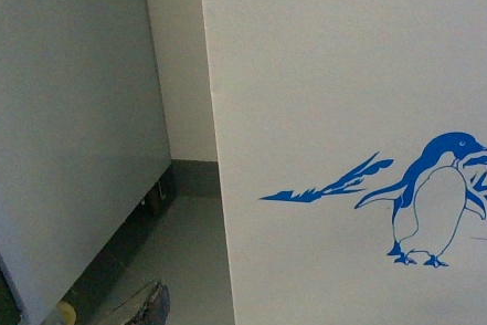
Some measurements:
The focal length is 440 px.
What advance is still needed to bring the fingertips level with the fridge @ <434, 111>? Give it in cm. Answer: The remaining forward travel before the fingers are even with the fridge @ <434, 111> is 22 cm.
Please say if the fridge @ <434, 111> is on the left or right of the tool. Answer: The fridge @ <434, 111> lies to the gripper's right.
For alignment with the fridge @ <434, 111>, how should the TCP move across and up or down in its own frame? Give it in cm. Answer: In the gripper frame, pointing the fingers straight at the fridge @ <434, 111> calls for a shift of 8 cm right and 3 cm down.
